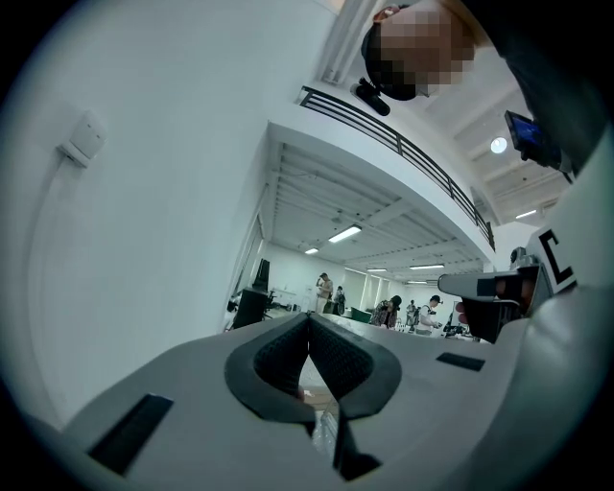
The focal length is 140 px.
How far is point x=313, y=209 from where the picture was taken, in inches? 117.3
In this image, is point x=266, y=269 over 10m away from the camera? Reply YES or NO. NO
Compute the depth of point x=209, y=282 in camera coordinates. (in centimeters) 106.2
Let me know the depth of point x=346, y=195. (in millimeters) 2233
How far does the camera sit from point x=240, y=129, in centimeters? 72.1
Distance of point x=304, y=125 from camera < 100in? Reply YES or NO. YES
